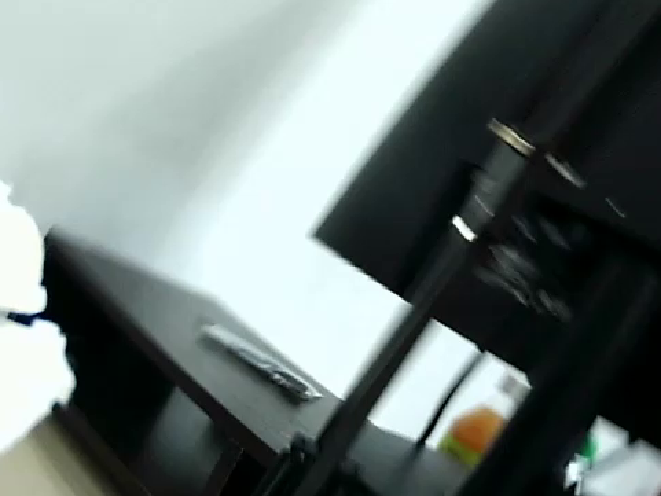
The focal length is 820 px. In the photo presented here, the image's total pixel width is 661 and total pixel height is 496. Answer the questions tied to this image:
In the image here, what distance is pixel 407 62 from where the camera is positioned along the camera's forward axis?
2.822 ft

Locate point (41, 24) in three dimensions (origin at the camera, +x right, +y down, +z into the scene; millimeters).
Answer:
(-229, -173, 571)

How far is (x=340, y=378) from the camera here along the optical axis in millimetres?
952

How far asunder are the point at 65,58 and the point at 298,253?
1.139ft

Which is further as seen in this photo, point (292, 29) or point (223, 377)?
point (292, 29)

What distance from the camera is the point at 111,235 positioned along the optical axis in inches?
27.00

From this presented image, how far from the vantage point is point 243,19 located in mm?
705

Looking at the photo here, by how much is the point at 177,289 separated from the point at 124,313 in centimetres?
20.1

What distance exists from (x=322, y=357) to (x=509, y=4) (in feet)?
1.469

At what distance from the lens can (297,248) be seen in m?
0.848

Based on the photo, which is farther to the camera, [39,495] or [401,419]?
[401,419]

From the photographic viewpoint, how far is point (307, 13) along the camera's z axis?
2.452 ft

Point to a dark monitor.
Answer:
(645, 136)

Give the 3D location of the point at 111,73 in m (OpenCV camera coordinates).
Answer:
(-0.183, -0.143, 0.634)

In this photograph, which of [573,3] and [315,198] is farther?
[315,198]

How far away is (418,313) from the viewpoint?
352 mm

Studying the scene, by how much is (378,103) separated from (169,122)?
253 millimetres

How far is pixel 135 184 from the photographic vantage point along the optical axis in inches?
27.17
